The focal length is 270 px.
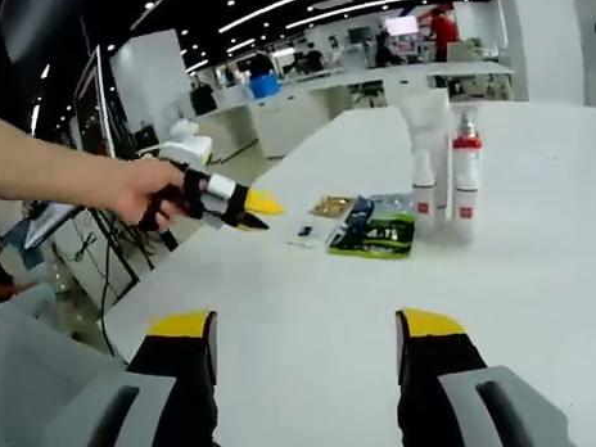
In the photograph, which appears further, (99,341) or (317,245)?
(99,341)

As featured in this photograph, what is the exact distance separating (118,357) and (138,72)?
4649mm

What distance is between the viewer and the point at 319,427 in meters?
0.181

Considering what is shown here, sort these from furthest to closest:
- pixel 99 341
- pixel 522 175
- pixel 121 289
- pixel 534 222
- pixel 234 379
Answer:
pixel 121 289 → pixel 99 341 → pixel 522 175 → pixel 534 222 → pixel 234 379

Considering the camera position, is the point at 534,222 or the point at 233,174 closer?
the point at 534,222

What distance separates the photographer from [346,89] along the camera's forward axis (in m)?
3.112

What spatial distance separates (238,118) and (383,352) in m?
3.795

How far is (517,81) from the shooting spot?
5.696 feet

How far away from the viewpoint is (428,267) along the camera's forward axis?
0.971 ft

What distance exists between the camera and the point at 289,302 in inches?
12.53

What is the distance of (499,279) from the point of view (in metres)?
0.239

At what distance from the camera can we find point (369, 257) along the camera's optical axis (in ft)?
1.129

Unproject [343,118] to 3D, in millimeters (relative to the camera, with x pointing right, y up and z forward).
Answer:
(182, 417, 1019)

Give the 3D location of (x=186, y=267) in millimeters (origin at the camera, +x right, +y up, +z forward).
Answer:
(-189, -79, 434)

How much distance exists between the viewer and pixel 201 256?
45.6cm

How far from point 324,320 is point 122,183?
0.271 meters

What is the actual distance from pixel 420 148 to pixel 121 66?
517.9cm

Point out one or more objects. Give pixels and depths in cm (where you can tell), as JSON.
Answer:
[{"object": "table", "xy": [560, 239]}, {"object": "white tube", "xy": [421, 156], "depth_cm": 28.8}, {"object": "clear sachet", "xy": [306, 233]}, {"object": "red cap", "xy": [466, 144], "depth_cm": 25.4}]
